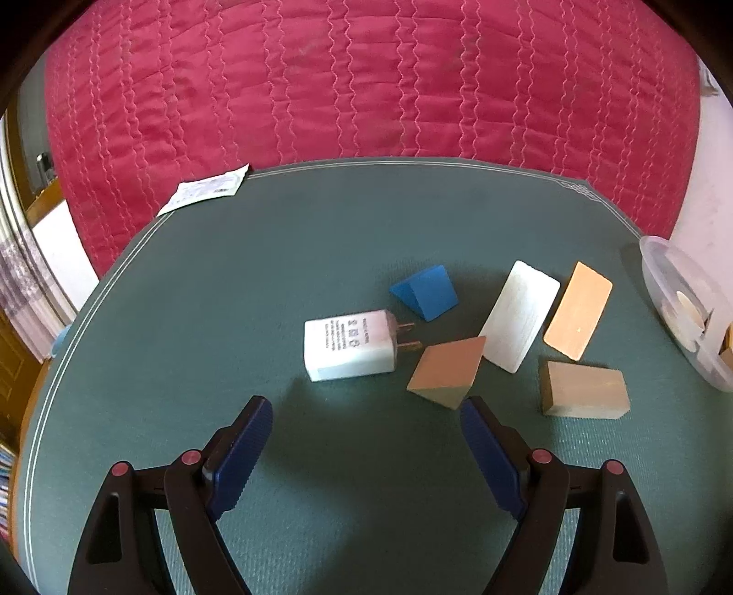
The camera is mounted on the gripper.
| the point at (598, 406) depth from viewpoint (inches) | 4.2 |
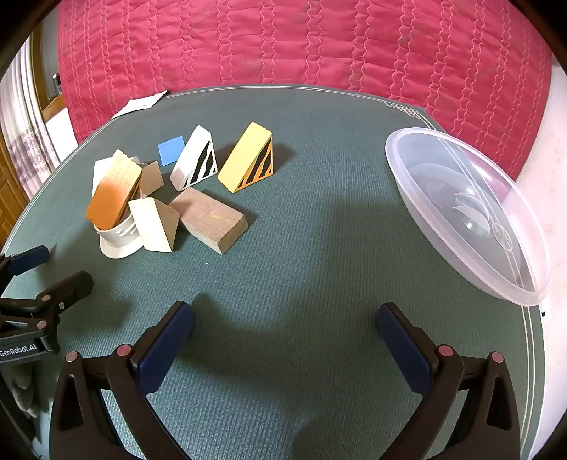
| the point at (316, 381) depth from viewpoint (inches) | 3.6 |
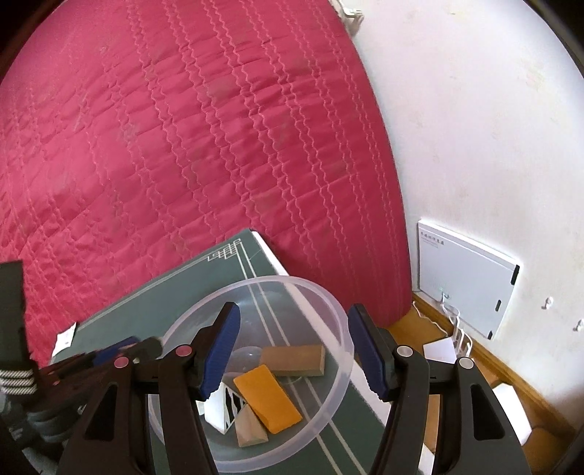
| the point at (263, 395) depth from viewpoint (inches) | 5.8 |
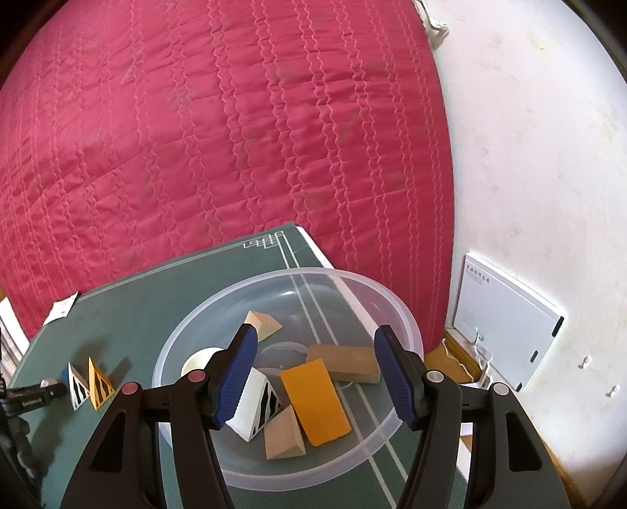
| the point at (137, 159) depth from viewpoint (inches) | 15.2 |
